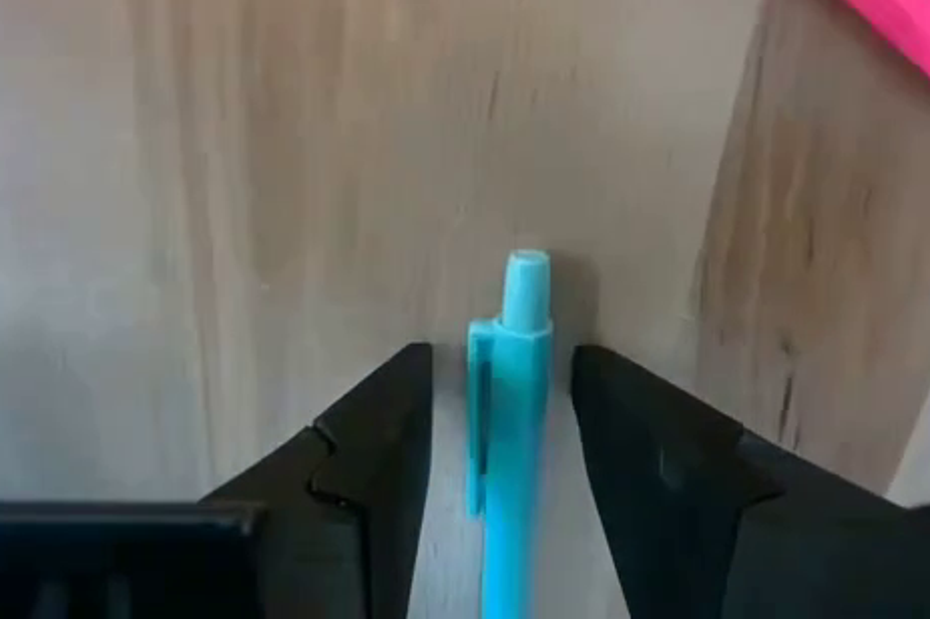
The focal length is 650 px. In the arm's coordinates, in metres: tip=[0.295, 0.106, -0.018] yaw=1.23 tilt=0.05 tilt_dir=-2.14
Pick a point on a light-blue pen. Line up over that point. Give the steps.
Light-blue pen: pixel (511, 423)
Going straight down, the gripper lands at: (518, 376)
Offset right in the image ≈ -0.001 m
Offset up in the image ≈ -0.003 m
Image right, in the arm's axes = (cos(yaw), sin(yaw)) = (cos(1.23), sin(1.23)) = (0.334, 0.942)
Image up, in the arm's axes = (-sin(yaw), cos(yaw)) = (-0.942, 0.334)
Move = offset right × image right + offset up × image up = -0.001 × (0.334, 0.942) + (-0.003) × (-0.942, 0.334) = (0.002, -0.002) m
New position = tip + move = (0.295, 0.106) + (0.002, -0.002) = (0.297, 0.104) m
Distance to move = √(0.002² + (-0.002)²) = 0.003 m
Lined up already (within 0.02 m)? 0.003 < 0.02, so yes
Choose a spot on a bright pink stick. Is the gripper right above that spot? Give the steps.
Bright pink stick: pixel (926, 45)
Going straight down, the gripper lands at: (518, 376)
Offset right in the image ≈ 0.050 m
Offset up in the image ≈ 0.054 m
Image right, in the arm's axes = (cos(yaw), sin(yaw)) = (cos(1.23), sin(1.23)) = (0.334, 0.942)
Image up, in the arm's axes = (-sin(yaw), cos(yaw)) = (-0.942, 0.334)
Move = offset right × image right + offset up × image up = 0.050 × (0.334, 0.942) + 0.054 × (-0.942, 0.334) = (-0.034, 0.065) m
New position = tip + move = (0.295, 0.106) + (-0.034, 0.065) = (0.261, 0.171) m
Distance to move = √((-0.034)² + 0.065²) = 0.073 m
Lined up (within 0.02 m)? 0.073 ≥ 0.02, so no
